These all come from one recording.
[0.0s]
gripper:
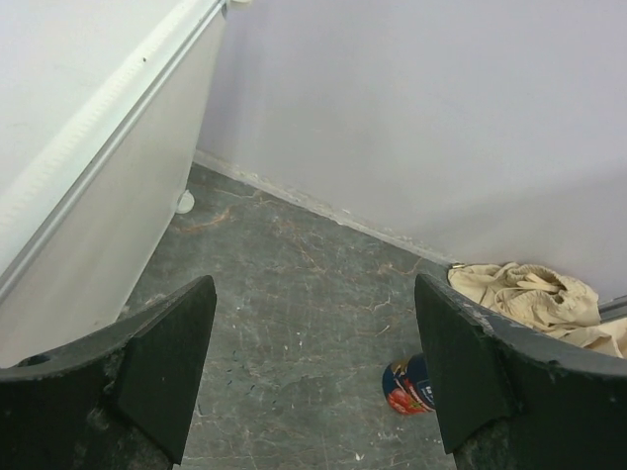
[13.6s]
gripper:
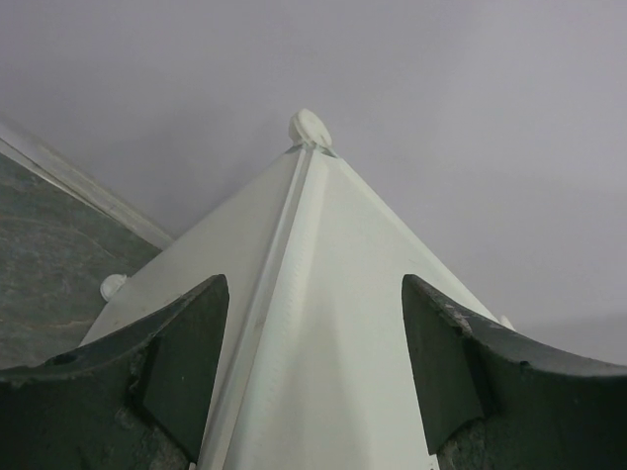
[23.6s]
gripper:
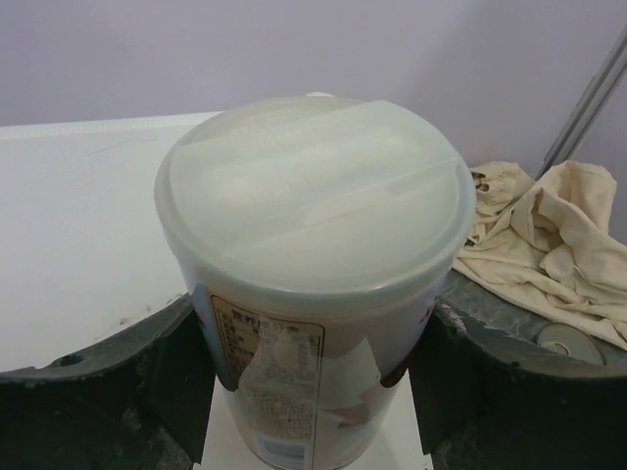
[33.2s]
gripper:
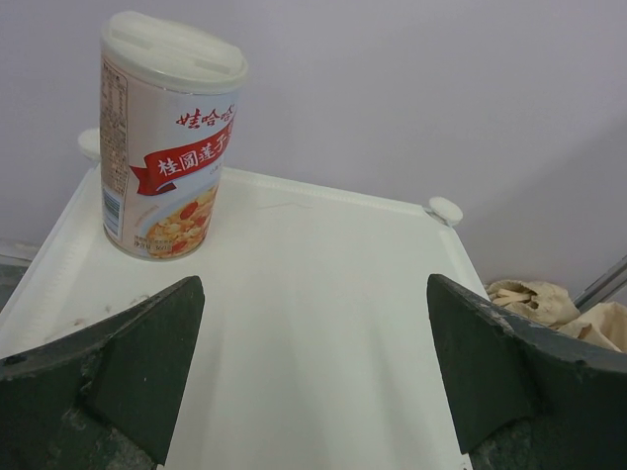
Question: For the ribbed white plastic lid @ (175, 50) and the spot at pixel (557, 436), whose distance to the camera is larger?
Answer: ribbed white plastic lid @ (175, 50)

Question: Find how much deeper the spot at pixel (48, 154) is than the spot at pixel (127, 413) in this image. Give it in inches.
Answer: 14.6

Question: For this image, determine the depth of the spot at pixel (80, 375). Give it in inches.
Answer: 2.9

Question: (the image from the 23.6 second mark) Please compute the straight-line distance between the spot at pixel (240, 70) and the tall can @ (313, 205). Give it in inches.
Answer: 16.3

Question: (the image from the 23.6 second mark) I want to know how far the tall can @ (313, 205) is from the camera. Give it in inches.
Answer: 3.2

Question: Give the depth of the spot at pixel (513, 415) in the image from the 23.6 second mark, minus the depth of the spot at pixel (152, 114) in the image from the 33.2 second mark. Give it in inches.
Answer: -4.5

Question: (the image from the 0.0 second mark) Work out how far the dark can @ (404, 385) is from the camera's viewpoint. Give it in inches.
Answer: 19.4

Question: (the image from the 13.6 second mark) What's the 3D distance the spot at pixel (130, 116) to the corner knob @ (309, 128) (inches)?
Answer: 9.9

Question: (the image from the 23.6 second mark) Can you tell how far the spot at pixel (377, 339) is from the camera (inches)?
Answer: 3.2

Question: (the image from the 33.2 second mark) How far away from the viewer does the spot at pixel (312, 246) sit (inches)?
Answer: 11.3

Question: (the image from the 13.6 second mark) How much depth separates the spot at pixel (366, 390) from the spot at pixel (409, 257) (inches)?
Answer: 4.7

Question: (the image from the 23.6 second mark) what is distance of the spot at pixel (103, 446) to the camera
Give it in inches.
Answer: 2.5

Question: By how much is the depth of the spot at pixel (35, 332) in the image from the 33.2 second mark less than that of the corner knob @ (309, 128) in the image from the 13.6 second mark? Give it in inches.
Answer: 3.3

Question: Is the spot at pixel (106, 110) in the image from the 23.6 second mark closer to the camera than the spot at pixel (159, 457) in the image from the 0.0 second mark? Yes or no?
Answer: no

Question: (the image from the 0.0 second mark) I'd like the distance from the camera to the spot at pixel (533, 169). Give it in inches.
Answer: 19.6

